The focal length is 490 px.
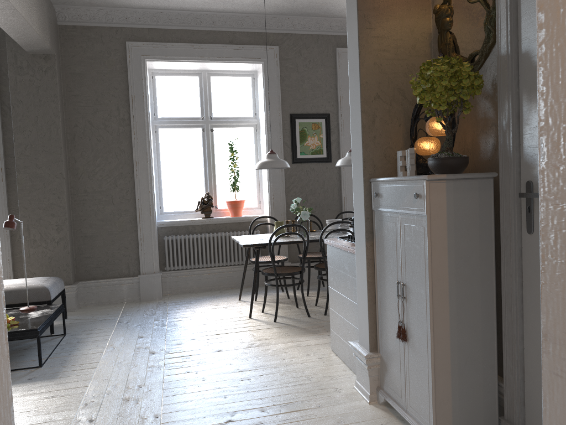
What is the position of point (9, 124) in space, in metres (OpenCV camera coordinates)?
(-3.19, -0.95, 5.31)

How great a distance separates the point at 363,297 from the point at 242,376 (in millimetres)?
1068

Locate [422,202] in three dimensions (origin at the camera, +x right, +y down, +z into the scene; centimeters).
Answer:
(53, -5, 221)

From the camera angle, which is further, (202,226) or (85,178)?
(202,226)

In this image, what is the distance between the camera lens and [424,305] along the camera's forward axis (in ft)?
7.40

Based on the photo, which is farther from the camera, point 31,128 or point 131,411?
point 31,128

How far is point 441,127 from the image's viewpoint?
2454mm

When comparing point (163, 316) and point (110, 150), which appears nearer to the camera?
point (163, 316)

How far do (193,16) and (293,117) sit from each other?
1640mm

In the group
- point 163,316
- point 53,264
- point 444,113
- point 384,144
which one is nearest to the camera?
point 444,113

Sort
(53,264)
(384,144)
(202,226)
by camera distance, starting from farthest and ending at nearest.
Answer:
(202,226), (53,264), (384,144)

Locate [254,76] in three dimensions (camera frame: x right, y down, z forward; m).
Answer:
(-0.64, -1.76, 6.34)

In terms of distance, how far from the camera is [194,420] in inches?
107

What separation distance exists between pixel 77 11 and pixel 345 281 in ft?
14.3

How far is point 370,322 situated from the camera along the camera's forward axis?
111 inches

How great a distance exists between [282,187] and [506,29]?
414cm

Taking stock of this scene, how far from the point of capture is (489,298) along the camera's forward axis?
7.45ft

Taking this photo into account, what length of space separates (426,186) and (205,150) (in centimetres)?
450

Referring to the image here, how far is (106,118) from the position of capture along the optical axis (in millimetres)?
5554

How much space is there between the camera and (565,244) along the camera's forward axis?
89 cm

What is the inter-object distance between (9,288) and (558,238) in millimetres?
4764

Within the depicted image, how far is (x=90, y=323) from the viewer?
15.8 feet

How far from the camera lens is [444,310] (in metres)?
2.21
